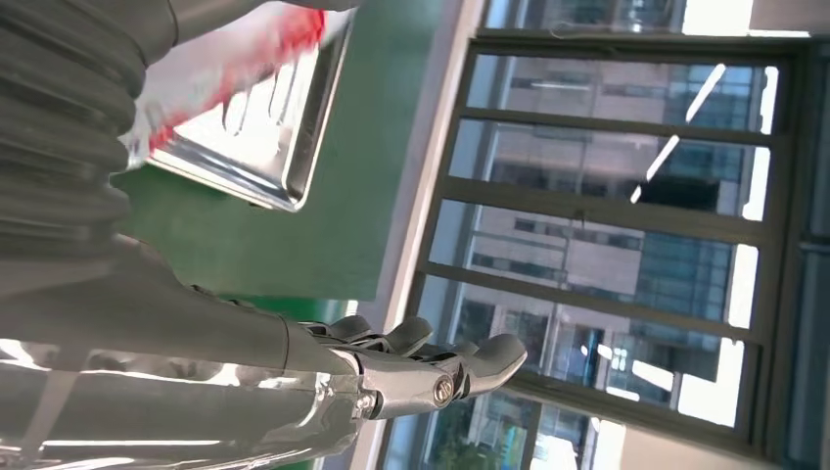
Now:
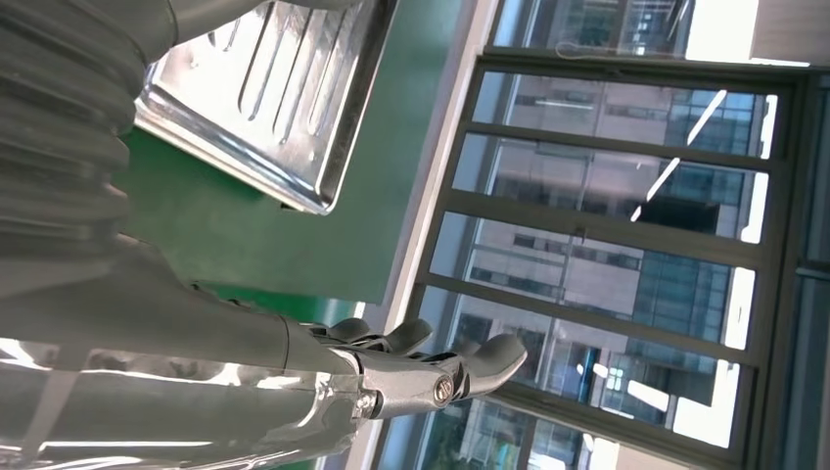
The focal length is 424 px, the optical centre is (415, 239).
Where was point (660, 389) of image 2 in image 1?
[664, 367]
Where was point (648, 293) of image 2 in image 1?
[650, 272]
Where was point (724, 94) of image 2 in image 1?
[723, 68]
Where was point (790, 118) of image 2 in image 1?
[791, 91]
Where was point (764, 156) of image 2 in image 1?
[765, 130]
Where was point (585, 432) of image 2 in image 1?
[591, 415]
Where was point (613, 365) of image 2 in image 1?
[617, 346]
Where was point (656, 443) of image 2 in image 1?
[662, 424]
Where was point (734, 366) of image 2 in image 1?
[738, 343]
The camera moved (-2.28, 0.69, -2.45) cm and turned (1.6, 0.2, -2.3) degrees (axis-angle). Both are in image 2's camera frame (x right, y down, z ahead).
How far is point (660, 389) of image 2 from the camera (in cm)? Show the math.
Same point in image 1: (664, 367)
Lens distortion: small
Corrected for the turn = (664, 367) rotated by (-1.6, -0.2, 2.3) degrees = (659, 390)
Shift in x = 659 - 660 = -1 px, too small to triangulate
Depth by eye: about 229.6 cm
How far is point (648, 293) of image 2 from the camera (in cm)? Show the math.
Same point in image 1: (650, 272)
Lens distortion: small
Corrected for the turn = (650, 272) rotated by (-1.6, -0.2, 2.3) degrees = (647, 293)
Shift in x = 647 - 648 = -1 px, too small to triangulate
Depth by eye: about 243.3 cm
